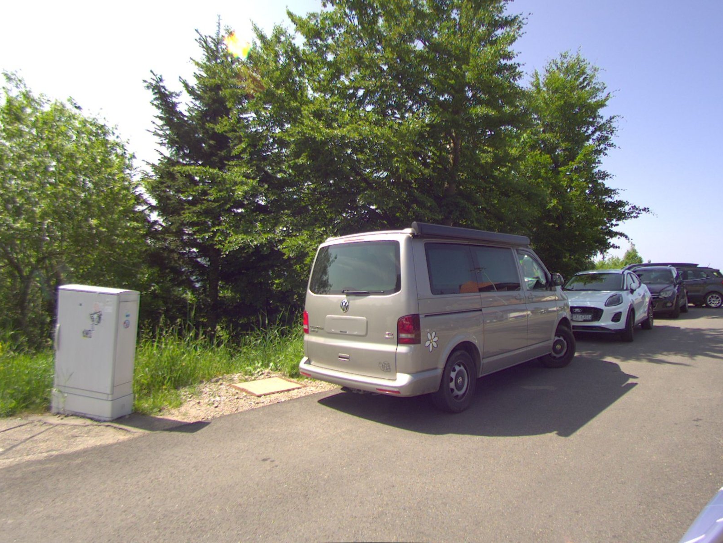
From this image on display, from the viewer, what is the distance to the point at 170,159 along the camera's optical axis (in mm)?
12280

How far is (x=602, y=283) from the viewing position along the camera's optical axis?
12.1m

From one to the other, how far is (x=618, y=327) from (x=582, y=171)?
7.66m

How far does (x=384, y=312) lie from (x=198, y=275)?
10.5 meters

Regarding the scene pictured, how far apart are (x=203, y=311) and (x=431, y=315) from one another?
9.76 m

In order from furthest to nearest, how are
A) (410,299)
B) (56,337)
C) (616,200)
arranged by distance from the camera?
(616,200) → (56,337) → (410,299)

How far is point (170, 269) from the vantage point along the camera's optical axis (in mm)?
11791

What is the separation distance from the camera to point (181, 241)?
11.7 metres

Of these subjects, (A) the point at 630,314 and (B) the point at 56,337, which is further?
(A) the point at 630,314

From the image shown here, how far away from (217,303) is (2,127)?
20.9 feet

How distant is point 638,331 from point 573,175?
6489mm

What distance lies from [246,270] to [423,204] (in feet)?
20.8

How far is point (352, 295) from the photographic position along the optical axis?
16.0 ft

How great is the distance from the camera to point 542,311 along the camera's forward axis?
6.42 meters

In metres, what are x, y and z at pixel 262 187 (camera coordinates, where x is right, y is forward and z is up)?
(-2.55, 11.67, 2.10)

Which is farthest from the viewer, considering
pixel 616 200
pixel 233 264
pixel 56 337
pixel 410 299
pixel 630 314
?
pixel 616 200

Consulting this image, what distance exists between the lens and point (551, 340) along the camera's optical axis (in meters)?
6.64

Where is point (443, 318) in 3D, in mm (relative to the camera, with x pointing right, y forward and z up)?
(854, 4656, -474)

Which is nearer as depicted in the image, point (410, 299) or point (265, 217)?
point (410, 299)

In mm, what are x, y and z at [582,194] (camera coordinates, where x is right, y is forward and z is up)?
(7500, 15000, 2506)

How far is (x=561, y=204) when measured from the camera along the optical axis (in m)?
14.7

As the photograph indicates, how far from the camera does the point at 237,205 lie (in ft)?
40.5

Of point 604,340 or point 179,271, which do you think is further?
point 179,271
